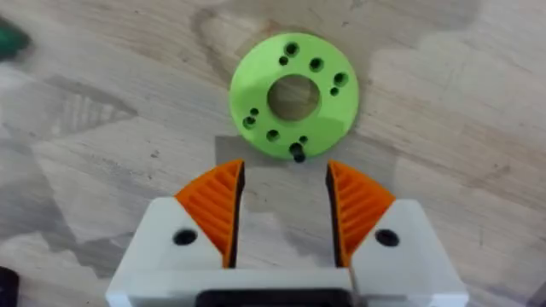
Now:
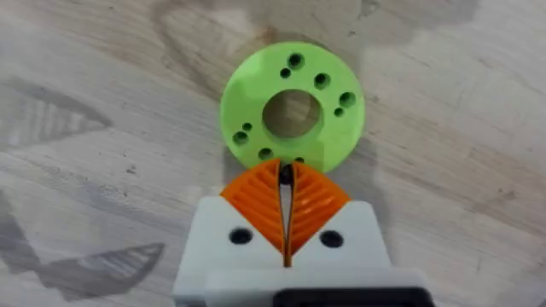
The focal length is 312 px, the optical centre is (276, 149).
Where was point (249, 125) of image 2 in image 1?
[256, 110]
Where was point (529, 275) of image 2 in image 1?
[532, 250]
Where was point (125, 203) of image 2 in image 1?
[150, 185]
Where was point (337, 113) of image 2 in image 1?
[333, 93]
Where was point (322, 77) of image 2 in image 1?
[317, 61]
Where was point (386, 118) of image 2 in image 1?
[381, 99]
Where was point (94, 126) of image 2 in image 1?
[122, 116]
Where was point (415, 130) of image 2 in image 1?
[409, 109]
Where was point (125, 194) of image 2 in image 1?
[150, 177]
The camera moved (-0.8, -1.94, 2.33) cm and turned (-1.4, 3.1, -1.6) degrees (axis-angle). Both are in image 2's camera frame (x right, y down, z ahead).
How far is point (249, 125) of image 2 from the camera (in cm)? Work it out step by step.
In image 1: (256, 110)
Lens distortion: small
Without the rotation = (256, 110) rotated by (1.4, -3.1, 1.6) degrees = (240, 101)
Parallax in y = 101 - 125 = -24 px
Pixels from centre = 101 - 149 = -48 px
Depth = (focal length * move down - pixels from centre * move ahead) / parallax = (312 * (-1.94) - (-48) * 2.33) / (-24) = (-605.28 - (-111.84)) / (-24) = -493.44 / (-24) = 20.6 cm
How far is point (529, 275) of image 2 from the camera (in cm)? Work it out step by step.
In image 1: (532, 250)
Lens distortion: small
Without the rotation = (532, 250) rotated by (1.4, -3.1, 1.6) degrees = (501, 244)
Parallax in y = 244 - 275 = -31 px
Pixels from centre = 244 - 149 = 95 px
Depth = (focal length * move down - pixels from centre * move ahead) / parallax = (312 * (-1.94) - 95 * 2.33) / (-31) = (-605.28 - 221.35) / (-31) = -826.63 / (-31) = 26.7 cm
